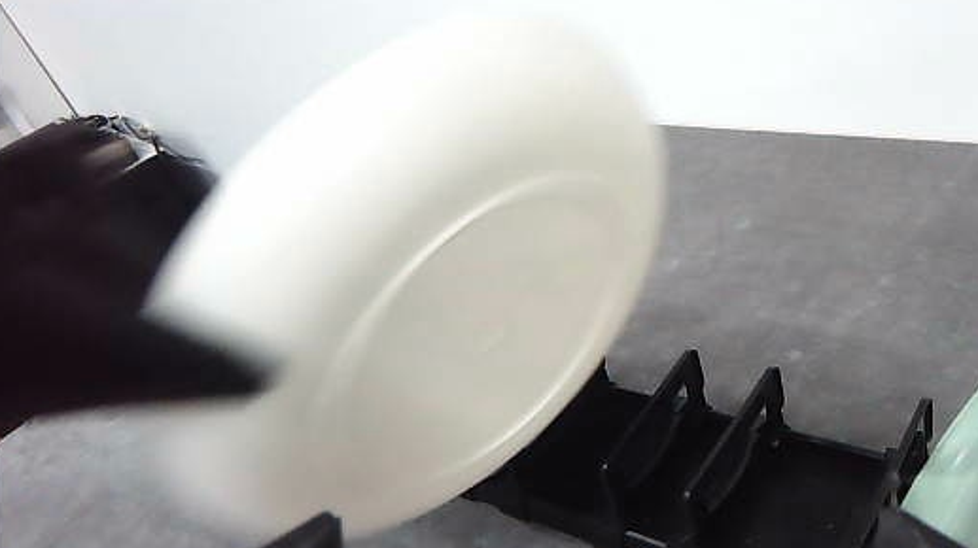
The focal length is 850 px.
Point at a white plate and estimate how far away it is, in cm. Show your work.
Pixel: (432, 240)
Endpoints: (187, 499), (616, 70)
Apparent span = √((616 - 187)² + (499 - 70)²) = 607 px
True span ≈ 19.9 cm
Distance = focal length · true span / apparent span = 850 · 19.9 / 607 = 27.9 cm
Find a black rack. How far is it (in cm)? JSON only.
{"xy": [751, 511], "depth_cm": 49.9}
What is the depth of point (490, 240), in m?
0.284
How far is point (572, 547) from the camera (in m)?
0.524
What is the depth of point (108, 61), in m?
1.647
